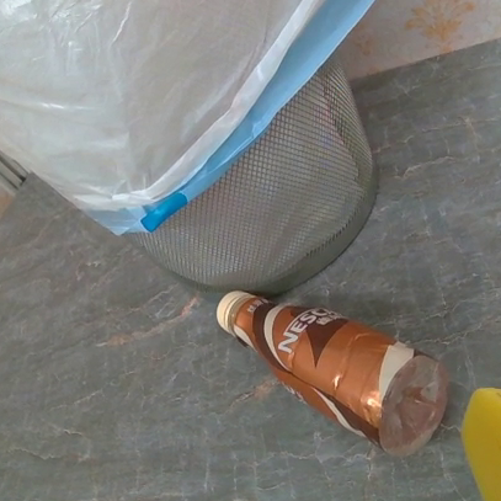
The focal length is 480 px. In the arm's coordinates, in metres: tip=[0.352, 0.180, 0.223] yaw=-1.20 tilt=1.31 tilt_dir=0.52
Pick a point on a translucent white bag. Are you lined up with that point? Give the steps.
Translucent white bag: at (134, 60)
Going straight down, the gripper lands: below the image
Error right in the image ≈ -0.035 m
Error up in the image ≈ 0.162 m
Image right, in the arm's axes = (cos(yaw), sin(yaw)) = (cos(-1.20), sin(-1.20)) = (0.362, -0.932)
Image up, in the arm's axes = (-sin(yaw), cos(yaw)) = (0.932, 0.362)
Move = error right * image right + error up * image up = -0.035 * (0.362, -0.932) + 0.162 * (0.932, 0.362) = (0.138, 0.091) m
Target = tip + move = (0.352, 0.180) + (0.138, 0.091) = (0.490, 0.271) m
Length of the move = sqrt(0.138^2 + 0.091^2) = 0.165 m
Lined up (within 0.02 m)? 0.165 >= 0.02, so no
